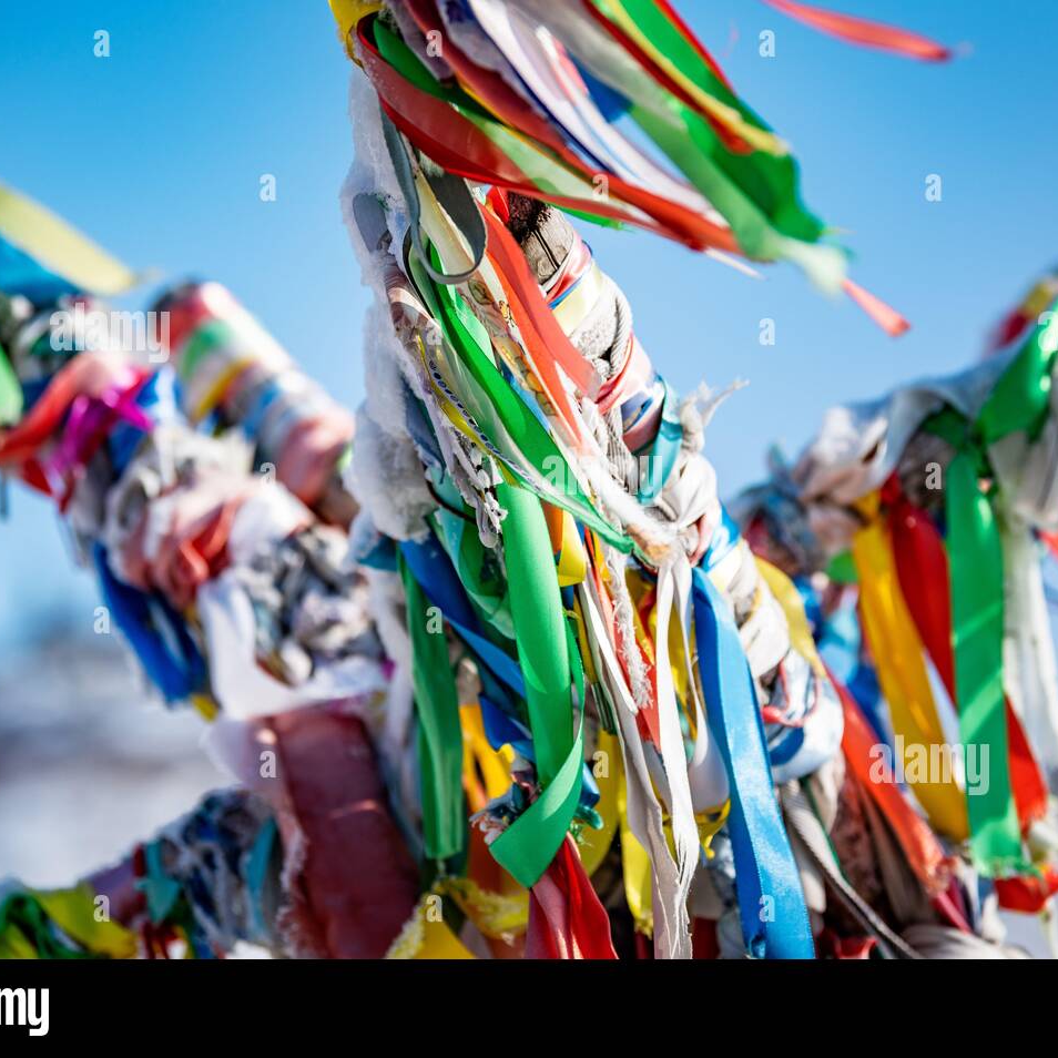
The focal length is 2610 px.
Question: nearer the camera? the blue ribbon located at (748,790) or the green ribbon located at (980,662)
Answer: The blue ribbon

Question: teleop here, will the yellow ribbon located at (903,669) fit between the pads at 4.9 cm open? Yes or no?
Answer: Yes

